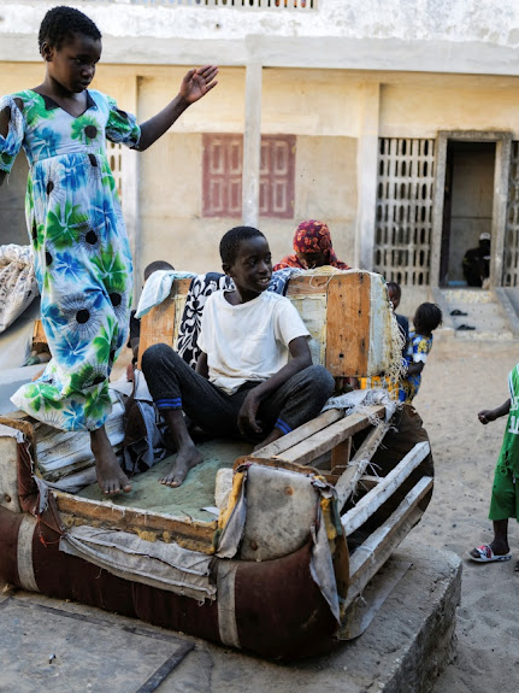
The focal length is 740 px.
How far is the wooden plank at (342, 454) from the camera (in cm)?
284.9
